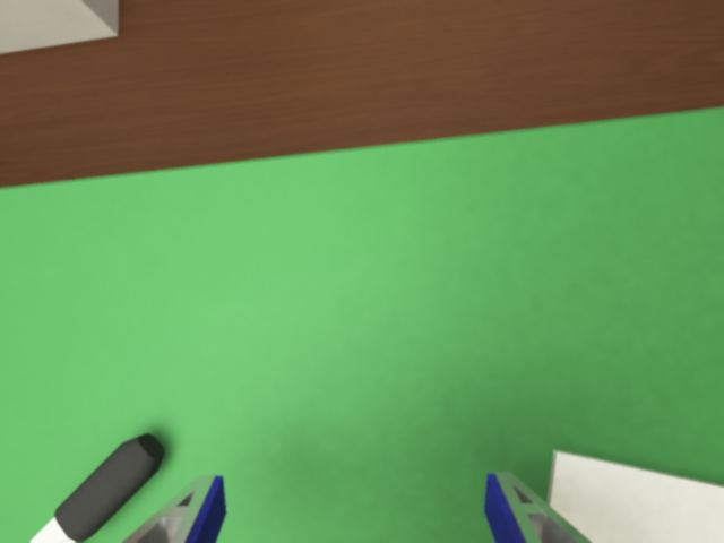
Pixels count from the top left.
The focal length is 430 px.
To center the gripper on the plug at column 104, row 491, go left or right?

Left

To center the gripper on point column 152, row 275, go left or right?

Left

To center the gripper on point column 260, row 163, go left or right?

Left

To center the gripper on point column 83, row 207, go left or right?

Left

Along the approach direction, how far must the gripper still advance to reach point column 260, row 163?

7.4 centimeters

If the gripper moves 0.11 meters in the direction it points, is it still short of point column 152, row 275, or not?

No

